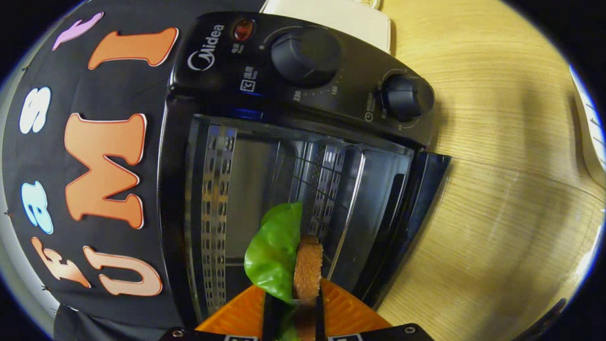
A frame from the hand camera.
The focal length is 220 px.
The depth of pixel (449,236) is 14.6 centimeters.
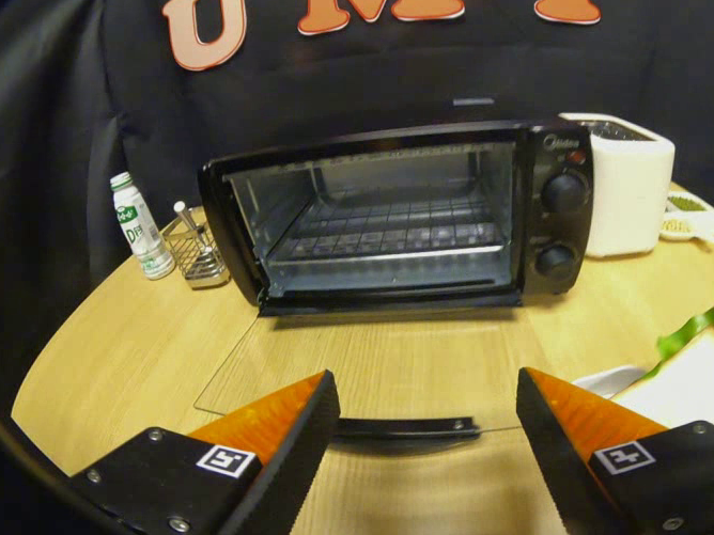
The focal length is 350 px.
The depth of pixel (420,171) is 46.4 centimeters.
